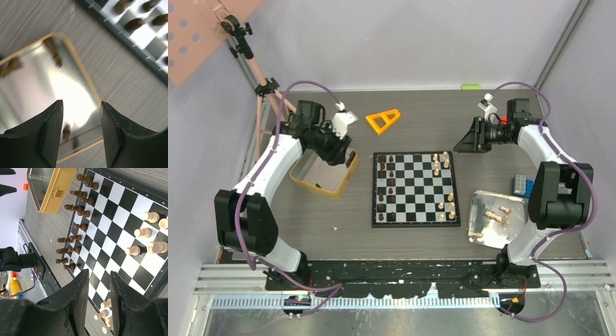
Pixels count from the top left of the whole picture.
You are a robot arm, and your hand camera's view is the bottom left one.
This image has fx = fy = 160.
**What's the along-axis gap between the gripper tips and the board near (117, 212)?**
16.7 centimeters

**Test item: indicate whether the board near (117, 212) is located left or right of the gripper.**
Right

